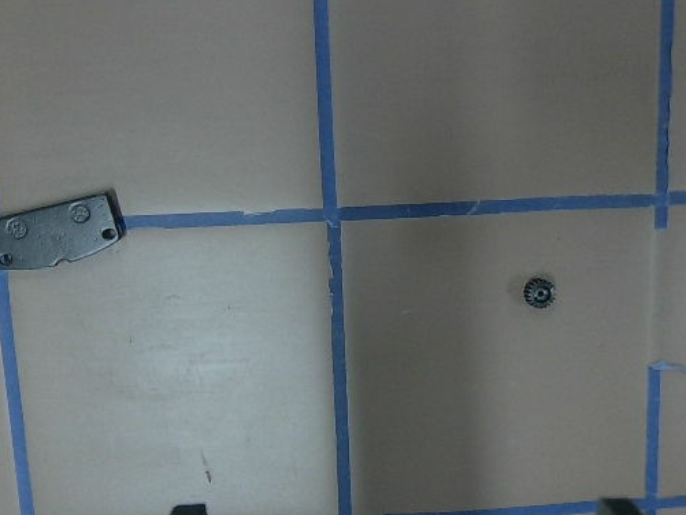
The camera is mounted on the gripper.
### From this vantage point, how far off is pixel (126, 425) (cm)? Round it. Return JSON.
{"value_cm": 47}

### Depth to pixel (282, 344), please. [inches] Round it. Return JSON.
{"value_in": 18}

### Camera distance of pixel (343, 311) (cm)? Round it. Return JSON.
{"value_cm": 47}

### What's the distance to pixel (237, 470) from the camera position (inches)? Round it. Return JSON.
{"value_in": 19}

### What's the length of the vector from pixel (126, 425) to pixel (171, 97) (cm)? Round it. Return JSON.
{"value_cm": 24}

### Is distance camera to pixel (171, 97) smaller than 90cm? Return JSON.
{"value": true}

